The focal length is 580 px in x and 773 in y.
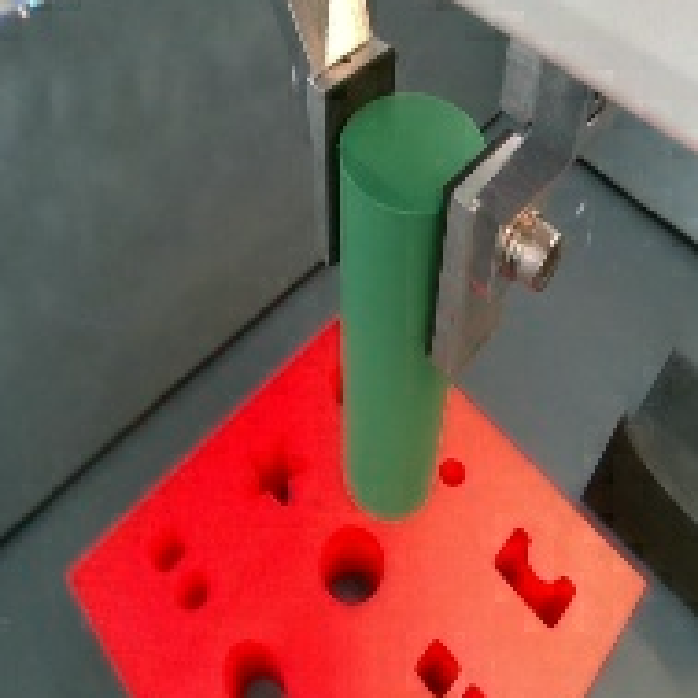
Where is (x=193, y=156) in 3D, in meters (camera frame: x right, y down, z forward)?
(-0.114, -0.106, 0.436)

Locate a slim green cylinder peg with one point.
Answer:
(397, 312)

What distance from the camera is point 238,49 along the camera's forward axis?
0.453 meters

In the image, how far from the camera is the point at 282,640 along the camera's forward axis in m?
0.296

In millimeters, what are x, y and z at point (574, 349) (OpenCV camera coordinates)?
(179, 0, 454)

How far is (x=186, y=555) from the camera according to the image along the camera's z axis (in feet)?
1.050

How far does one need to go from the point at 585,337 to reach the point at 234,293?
0.916ft

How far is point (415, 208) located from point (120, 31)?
0.366 m

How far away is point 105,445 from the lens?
40.4 cm

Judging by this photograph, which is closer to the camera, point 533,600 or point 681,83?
point 681,83

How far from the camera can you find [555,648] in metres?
0.292

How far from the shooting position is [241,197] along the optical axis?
45.6 centimetres

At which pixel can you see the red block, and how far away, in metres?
(275, 618), 0.302 metres

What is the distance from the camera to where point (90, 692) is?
33.2 cm

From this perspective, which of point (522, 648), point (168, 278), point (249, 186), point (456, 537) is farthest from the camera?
point (249, 186)

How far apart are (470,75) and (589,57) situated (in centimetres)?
53.4

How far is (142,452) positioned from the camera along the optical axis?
409 millimetres

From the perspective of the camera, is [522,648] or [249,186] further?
[249,186]
